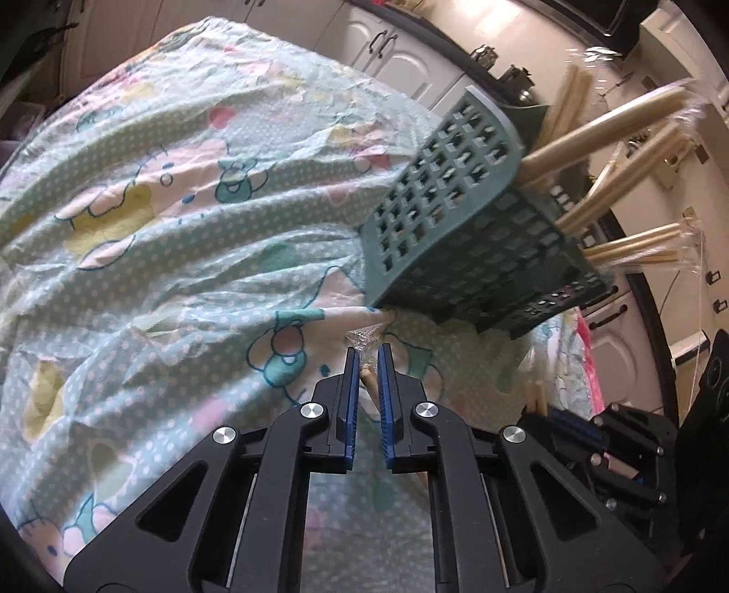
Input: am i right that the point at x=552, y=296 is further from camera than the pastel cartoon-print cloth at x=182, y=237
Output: yes
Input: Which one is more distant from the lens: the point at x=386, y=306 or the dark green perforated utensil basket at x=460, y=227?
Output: the point at x=386, y=306
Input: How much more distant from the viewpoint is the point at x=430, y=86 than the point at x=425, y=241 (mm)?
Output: 601 millimetres
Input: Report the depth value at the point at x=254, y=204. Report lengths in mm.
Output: 147 millimetres
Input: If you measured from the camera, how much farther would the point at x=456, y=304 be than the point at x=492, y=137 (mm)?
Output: 79 millimetres
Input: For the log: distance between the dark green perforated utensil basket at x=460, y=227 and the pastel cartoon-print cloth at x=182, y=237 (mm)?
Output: 129 millimetres
